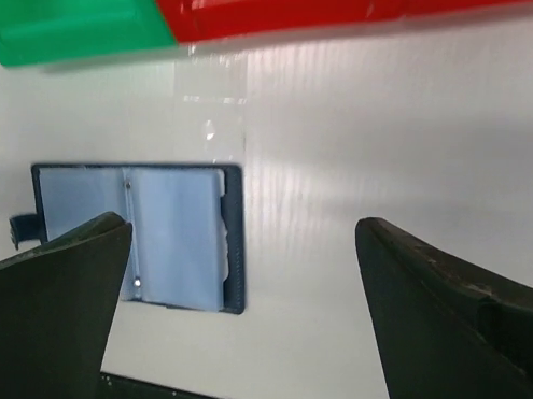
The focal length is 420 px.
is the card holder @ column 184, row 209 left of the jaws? yes
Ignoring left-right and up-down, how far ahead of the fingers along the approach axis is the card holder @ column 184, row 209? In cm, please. 8.2 centimeters in the pointing direction.
